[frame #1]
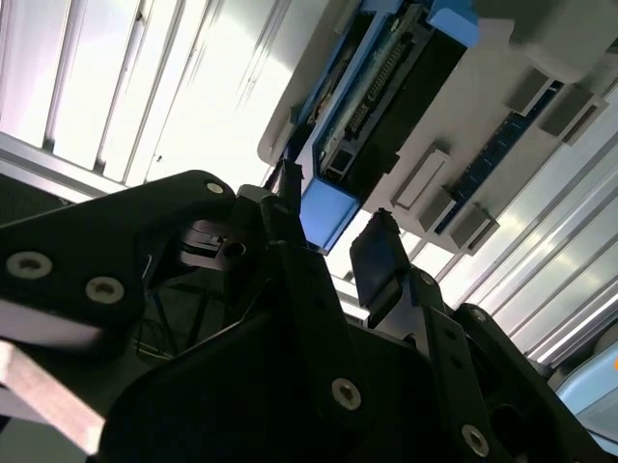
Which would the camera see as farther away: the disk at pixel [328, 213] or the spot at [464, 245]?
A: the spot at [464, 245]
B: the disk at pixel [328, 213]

A: the spot at [464, 245]

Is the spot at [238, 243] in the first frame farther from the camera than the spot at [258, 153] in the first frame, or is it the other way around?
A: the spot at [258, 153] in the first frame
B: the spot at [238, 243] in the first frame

A: the spot at [258, 153] in the first frame

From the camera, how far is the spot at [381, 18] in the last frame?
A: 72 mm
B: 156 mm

B: 156 mm

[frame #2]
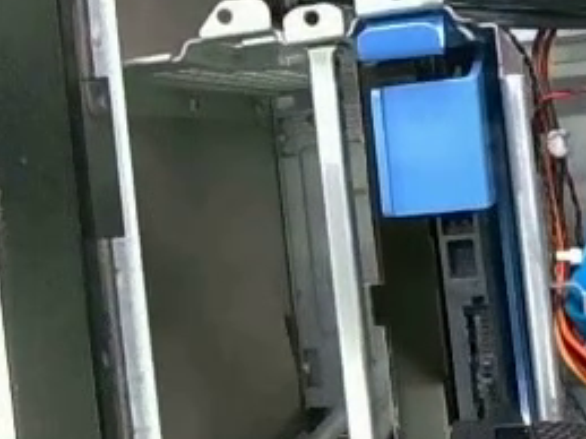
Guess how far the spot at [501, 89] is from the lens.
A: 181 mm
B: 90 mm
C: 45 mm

A: 181 mm

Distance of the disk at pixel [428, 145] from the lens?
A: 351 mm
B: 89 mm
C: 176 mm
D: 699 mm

C: 176 mm

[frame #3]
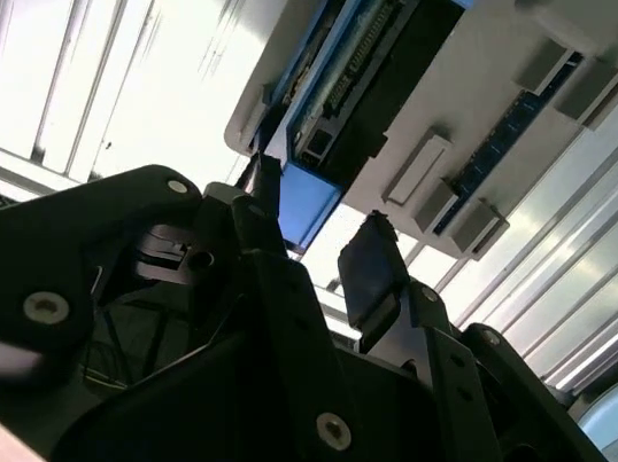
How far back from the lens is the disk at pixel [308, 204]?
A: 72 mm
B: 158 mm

B: 158 mm

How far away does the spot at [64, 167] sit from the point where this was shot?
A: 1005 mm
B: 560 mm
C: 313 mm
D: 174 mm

C: 313 mm

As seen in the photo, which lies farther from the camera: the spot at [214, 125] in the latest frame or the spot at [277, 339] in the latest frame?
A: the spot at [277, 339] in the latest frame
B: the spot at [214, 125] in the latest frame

B: the spot at [214, 125] in the latest frame

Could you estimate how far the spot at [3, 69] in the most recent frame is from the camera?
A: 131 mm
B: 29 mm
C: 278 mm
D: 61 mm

C: 278 mm

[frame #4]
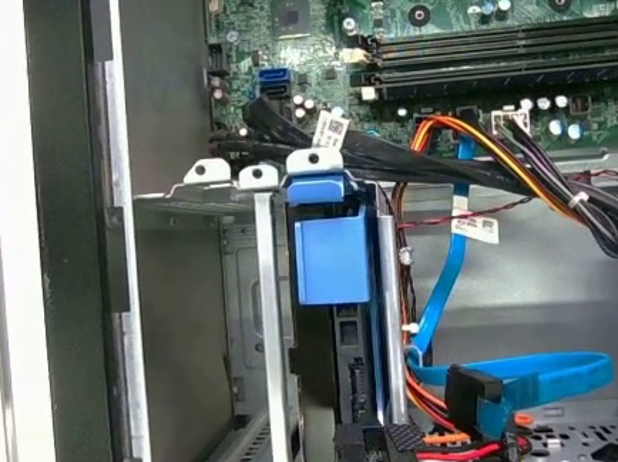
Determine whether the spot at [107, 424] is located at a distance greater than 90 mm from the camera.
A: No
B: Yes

B: Yes

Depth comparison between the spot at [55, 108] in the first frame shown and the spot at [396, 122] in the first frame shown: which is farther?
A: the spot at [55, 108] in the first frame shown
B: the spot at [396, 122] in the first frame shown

A: the spot at [55, 108] in the first frame shown

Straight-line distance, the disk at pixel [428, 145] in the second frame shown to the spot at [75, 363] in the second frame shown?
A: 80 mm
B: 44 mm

A: 80 mm

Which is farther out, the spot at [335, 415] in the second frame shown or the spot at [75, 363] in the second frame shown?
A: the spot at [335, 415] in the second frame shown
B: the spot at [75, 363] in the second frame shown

A: the spot at [335, 415] in the second frame shown

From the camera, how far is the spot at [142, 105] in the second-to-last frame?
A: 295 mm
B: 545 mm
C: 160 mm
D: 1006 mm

A: 295 mm

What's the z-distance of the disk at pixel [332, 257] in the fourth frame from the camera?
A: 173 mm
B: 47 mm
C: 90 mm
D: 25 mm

A: 173 mm

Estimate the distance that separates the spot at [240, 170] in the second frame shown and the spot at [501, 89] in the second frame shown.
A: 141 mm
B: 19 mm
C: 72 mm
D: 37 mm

A: 141 mm

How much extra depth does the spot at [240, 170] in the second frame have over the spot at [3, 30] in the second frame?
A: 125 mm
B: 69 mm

A: 125 mm

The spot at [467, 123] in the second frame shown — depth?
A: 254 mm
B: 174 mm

B: 174 mm

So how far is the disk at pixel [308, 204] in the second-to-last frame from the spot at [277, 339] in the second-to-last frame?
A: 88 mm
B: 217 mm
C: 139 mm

A: 88 mm

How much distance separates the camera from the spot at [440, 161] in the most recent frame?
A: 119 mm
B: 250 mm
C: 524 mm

B: 250 mm

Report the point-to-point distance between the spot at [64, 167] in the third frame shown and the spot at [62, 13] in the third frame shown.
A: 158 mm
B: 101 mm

B: 101 mm

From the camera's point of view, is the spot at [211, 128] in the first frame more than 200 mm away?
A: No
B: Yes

B: Yes

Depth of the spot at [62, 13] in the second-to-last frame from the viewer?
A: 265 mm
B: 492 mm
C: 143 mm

A: 265 mm

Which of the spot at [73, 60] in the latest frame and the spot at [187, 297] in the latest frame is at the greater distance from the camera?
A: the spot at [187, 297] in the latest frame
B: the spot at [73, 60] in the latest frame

A: the spot at [187, 297] in the latest frame

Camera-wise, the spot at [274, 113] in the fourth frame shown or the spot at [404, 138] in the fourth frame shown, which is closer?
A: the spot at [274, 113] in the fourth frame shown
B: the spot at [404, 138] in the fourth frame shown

A: the spot at [274, 113] in the fourth frame shown

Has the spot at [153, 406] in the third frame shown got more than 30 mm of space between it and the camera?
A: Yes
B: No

A: Yes

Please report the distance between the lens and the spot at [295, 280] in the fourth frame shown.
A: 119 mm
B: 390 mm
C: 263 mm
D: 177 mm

D: 177 mm

